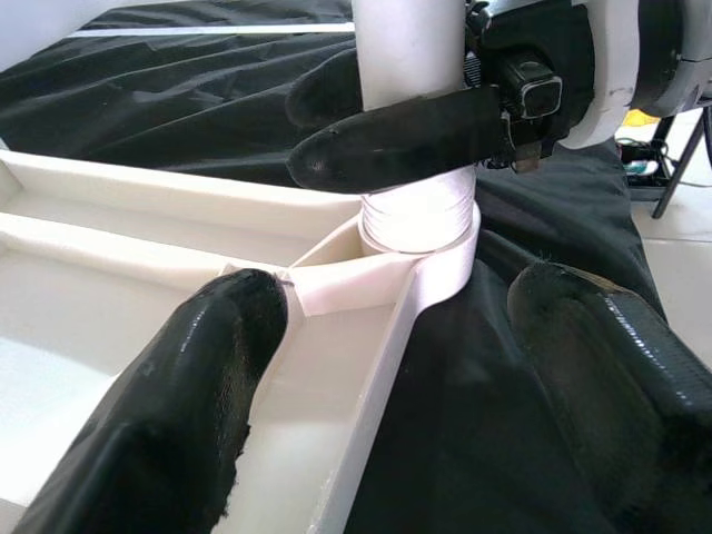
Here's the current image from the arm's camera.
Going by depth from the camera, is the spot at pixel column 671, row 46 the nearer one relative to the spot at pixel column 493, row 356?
Yes.
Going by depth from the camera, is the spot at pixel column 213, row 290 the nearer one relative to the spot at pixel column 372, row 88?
Yes.
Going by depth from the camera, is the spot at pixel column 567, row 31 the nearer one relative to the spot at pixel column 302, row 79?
Yes.
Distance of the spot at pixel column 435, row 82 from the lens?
Roughly 141 mm.
